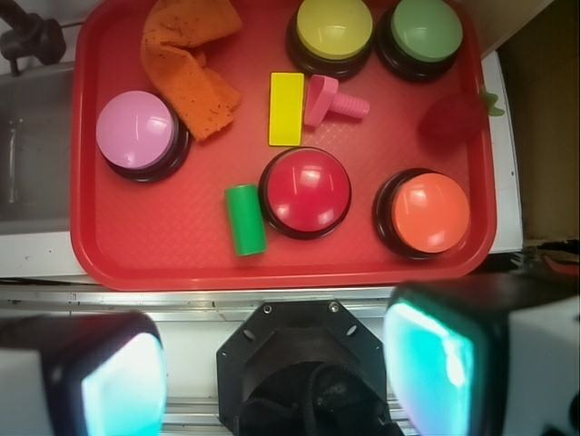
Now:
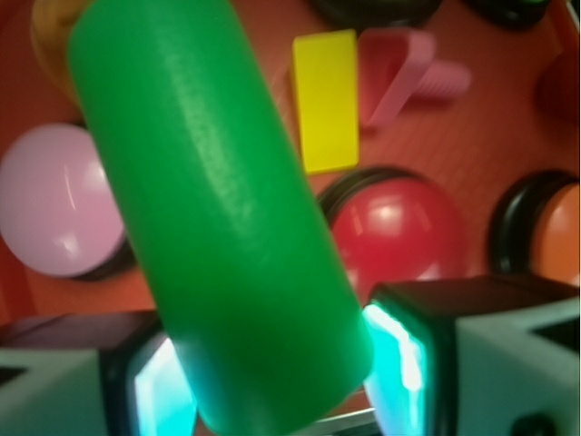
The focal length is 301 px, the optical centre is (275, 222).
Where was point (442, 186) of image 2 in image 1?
[348, 168]
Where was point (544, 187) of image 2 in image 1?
[407, 174]
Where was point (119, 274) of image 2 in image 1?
[151, 185]
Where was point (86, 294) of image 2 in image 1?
[129, 194]
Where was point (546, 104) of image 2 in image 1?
[425, 130]
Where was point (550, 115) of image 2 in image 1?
[428, 137]
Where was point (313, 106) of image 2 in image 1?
[277, 109]
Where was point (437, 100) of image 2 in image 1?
[352, 118]
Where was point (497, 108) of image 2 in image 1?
[390, 128]
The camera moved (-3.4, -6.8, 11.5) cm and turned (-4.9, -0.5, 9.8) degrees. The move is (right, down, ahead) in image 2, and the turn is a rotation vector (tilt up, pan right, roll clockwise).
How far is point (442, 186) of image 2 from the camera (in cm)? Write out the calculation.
Same point in image 1: (348, 168)
Lens distortion: small
Without the rotation = (348, 168) rotated by (4.9, 0.5, -9.8) degrees = (340, 129)
Parallax in x = 340 - 442 = -102 px
Pixels from centre = 340 - 275 = 65 px
Depth = (focal length · move right - pixels from centre · move ahead) / parallax = (301 · (-3.4) - 65 · 11.5) / (-102) = (-1023.4 - 747.5) / (-102) = -1770.9 / (-102) = 17.4 cm
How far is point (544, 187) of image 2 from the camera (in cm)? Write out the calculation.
Same point in image 1: (407, 174)
Lens distortion: too large to triangulate
Estimated depth ≈ 15.1 cm
